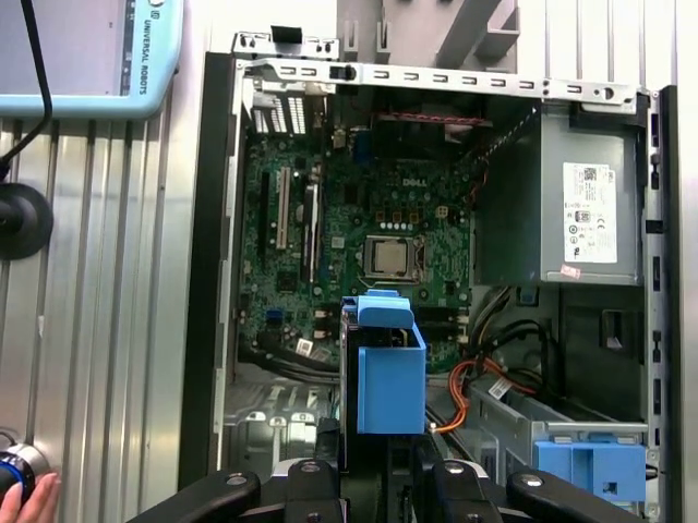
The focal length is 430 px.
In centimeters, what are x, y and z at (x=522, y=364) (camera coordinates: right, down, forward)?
(19.2, 10.8, 47.4)

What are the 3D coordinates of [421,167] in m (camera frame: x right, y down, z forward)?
(0.079, -0.109, 0.473)

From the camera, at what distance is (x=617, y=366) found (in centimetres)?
36.8

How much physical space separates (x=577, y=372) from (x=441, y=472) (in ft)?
1.29

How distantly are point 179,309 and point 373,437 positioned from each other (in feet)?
1.26

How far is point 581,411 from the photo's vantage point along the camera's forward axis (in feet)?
1.23

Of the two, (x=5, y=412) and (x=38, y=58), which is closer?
(x=38, y=58)

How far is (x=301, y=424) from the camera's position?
313 mm

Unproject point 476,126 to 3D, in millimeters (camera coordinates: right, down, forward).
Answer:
(100, -111, 340)

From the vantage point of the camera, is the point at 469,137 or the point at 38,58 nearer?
the point at 38,58

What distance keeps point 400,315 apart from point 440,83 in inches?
9.72

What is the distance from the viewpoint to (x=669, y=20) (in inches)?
20.58

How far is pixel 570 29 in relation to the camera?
516 mm

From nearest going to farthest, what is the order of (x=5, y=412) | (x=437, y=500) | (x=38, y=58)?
1. (x=437, y=500)
2. (x=38, y=58)
3. (x=5, y=412)

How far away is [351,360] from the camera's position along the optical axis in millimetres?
129

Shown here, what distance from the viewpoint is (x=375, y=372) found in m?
0.12

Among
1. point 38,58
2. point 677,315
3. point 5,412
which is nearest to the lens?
point 38,58

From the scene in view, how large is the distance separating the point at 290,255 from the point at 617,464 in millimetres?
334

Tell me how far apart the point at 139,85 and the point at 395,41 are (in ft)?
0.93

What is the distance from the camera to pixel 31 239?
45.4cm

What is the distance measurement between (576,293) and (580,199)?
15.0 cm

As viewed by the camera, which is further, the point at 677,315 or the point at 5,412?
the point at 5,412

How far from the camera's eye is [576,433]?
31.4 centimetres
